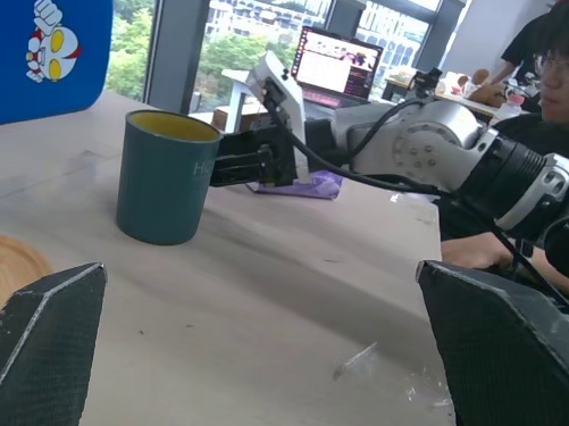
(1) To grasp the mug at (164,174), what opening width is needed?
(A) 10.0 cm
(B) 7.1 cm
Solution: (B)
(2) I need the length of the mug at (164,174).
(A) 5.8 cm
(B) 11.3 cm
Solution: (B)
(3) Any idea how far the mug at (164,174) is from the person at (561,44)?
(A) 42.8 cm
(B) 363.6 cm
(C) 178.1 cm
(D) 87.3 cm
Solution: (D)
(4) Guess how far the mug at (164,174) is from the lens.
(A) 34.7 cm
(B) 19.1 cm
Solution: (A)
(5) Find the distance between the person at (561,44) and the camera.
(A) 50.4 cm
(B) 81.0 cm
Solution: (B)
